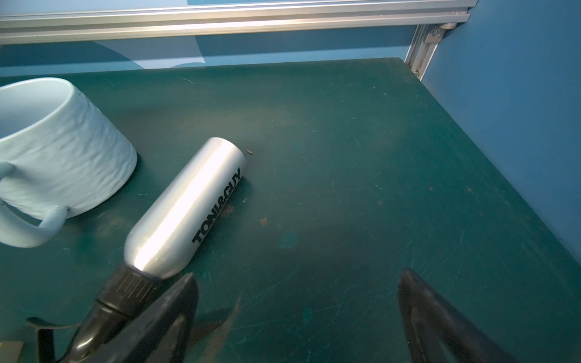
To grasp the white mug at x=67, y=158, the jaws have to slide left.
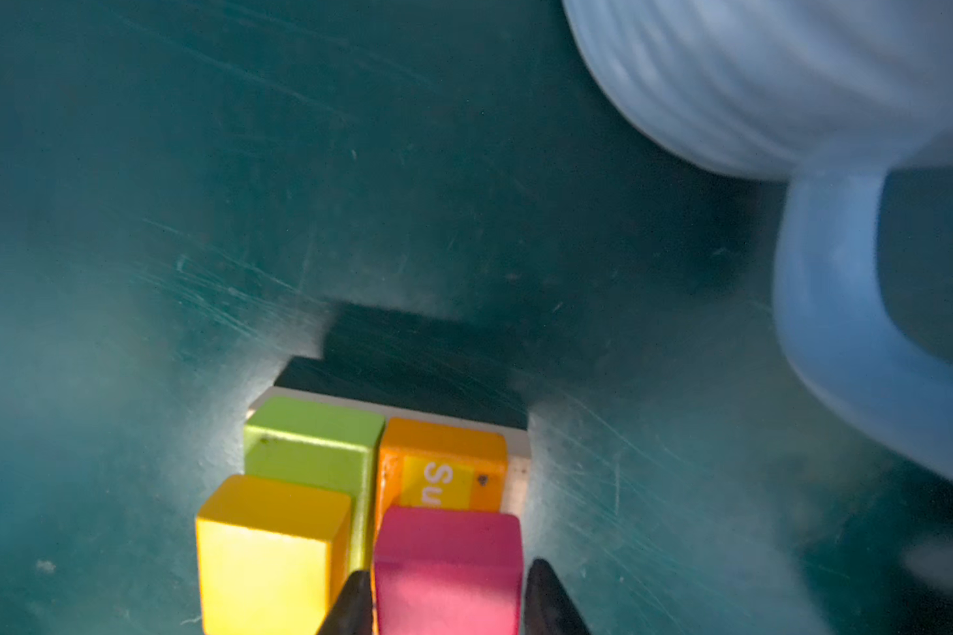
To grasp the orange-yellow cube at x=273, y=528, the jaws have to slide left.
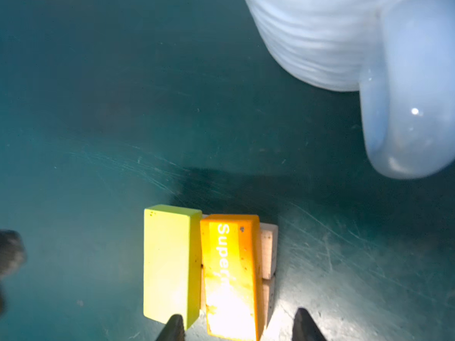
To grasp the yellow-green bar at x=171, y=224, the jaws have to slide left.
